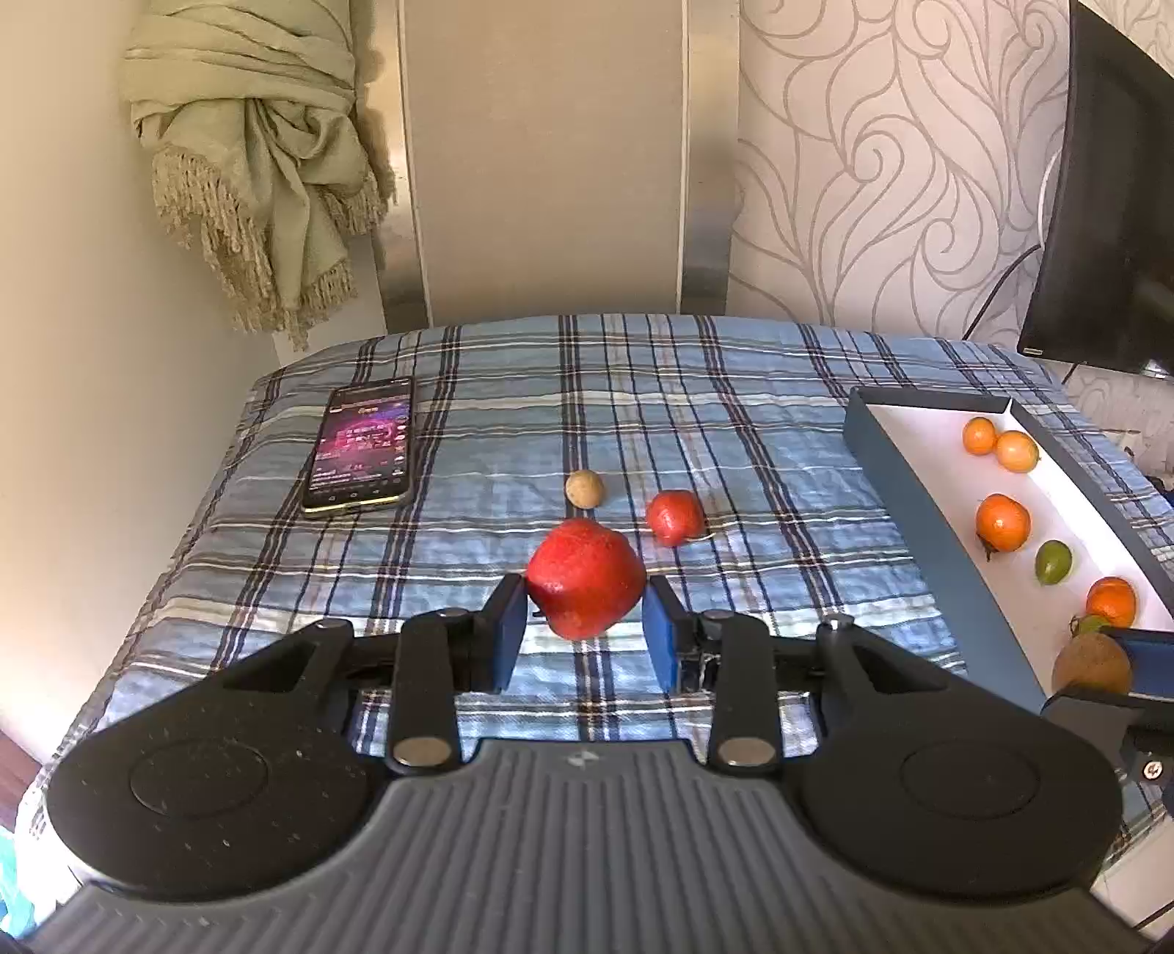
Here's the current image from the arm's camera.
| the small red fruit at (676,517) width across | 3.1 cm |
| the smartphone at (364,443)/the big red fruit at (585,579) farther from lens | the smartphone |
| farther one between the fringed scarf at (257,154) and the small red fruit at (676,517) | the fringed scarf |
| depth of the small tan fruit at (583,489) | 32.2 cm |
